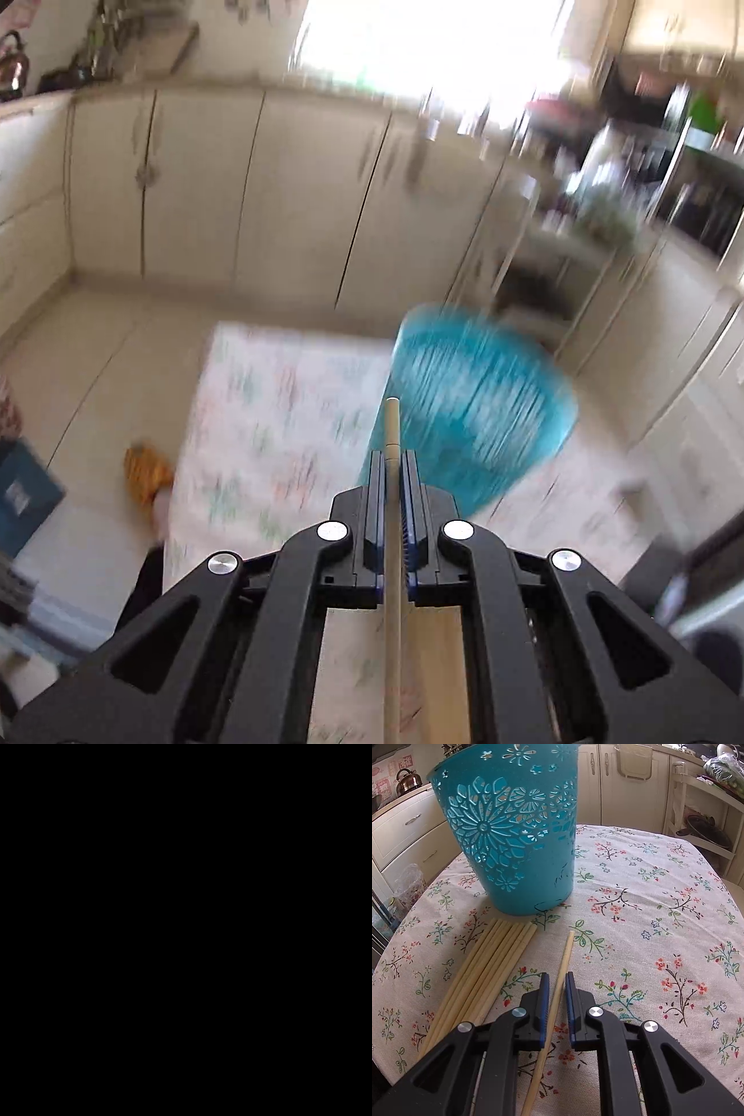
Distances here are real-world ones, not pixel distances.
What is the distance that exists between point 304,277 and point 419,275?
37.9cm

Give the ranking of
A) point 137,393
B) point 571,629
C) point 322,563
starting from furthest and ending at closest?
point 137,393
point 322,563
point 571,629

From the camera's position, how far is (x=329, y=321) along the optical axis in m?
1.252

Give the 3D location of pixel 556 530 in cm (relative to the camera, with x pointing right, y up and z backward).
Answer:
(19.9, -17.3, -31.6)

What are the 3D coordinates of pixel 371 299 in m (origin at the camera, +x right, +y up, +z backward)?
(-0.004, 0.249, -1.197)

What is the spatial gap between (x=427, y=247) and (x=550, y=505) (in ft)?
2.998

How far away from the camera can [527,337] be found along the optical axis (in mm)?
1109

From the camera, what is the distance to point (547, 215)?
82.8 cm

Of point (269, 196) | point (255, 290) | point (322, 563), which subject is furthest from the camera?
point (255, 290)

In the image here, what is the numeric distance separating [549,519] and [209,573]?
371 millimetres

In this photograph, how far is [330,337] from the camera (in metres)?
1.199

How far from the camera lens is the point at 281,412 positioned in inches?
13.74

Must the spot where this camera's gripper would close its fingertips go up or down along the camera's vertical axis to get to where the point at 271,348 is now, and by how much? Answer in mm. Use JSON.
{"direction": "up", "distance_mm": 63}

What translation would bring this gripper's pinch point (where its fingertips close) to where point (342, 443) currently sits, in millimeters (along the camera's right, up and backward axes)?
(-35, -35, -212)

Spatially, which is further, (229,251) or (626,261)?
(229,251)

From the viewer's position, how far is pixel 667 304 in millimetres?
661

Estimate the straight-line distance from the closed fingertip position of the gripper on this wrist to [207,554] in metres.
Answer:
0.186

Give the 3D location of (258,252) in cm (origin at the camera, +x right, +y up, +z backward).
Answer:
(-37.0, 38.5, -105.6)

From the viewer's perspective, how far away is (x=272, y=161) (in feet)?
2.841

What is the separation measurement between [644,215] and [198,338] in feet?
4.609

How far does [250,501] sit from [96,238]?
1.259m

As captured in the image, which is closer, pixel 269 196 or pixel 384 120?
pixel 384 120

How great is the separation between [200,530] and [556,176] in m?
1.249

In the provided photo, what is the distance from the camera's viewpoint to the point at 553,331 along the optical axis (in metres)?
0.999

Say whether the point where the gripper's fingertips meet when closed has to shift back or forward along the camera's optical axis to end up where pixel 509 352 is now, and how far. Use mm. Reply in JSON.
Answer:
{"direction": "forward", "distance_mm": 135}

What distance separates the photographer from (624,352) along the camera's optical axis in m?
0.803

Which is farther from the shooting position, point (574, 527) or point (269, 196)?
point (269, 196)
